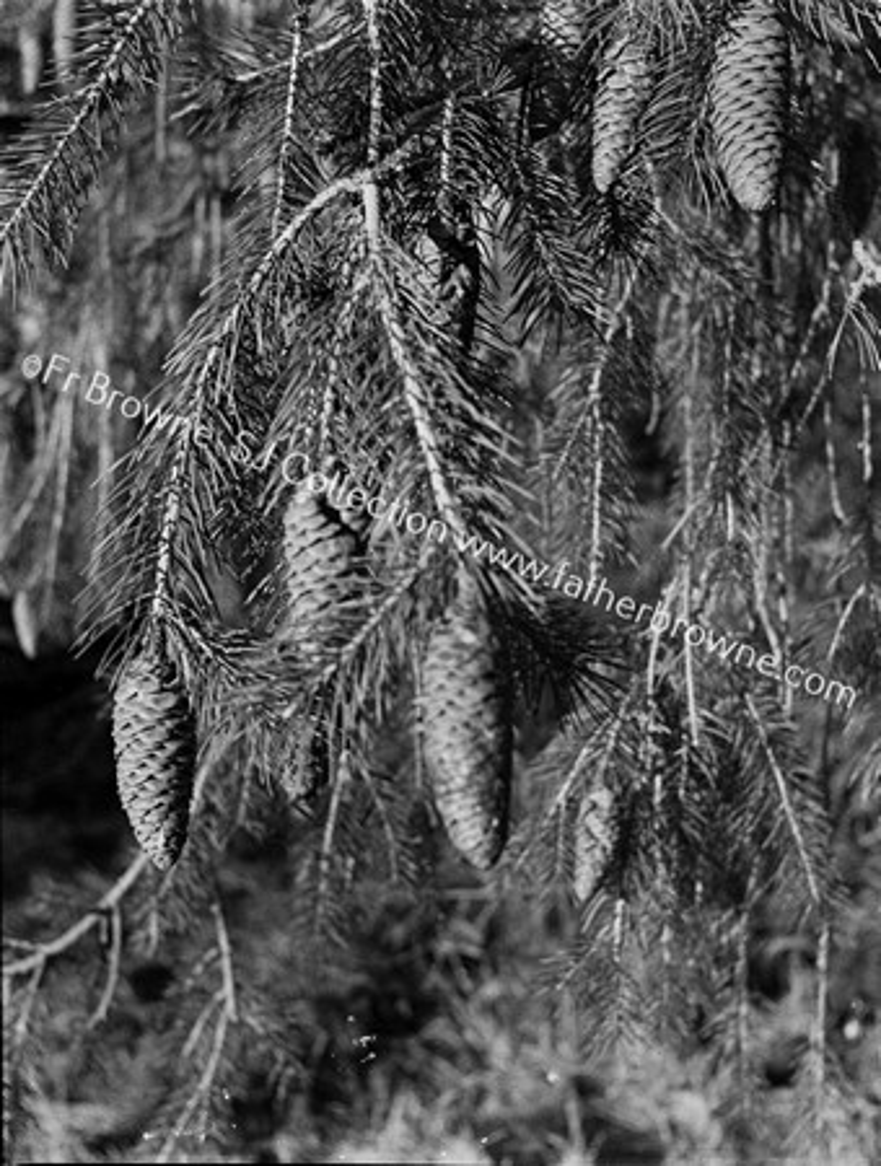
The camera sees the spot at pixel (x=379, y=322) at a depth of 974 millimetres.
From the hanging pine cone at pixel (x=467, y=731) to the conifer twig at pixel (x=786, y=804) it is 501 millimetres.
The spot at pixel (x=470, y=747) and the spot at pixel (x=724, y=81) are 354 millimetres apart.
The z-distance from the camera to the hanging pine cone at pixel (x=467, y=731) is 906 millimetres.
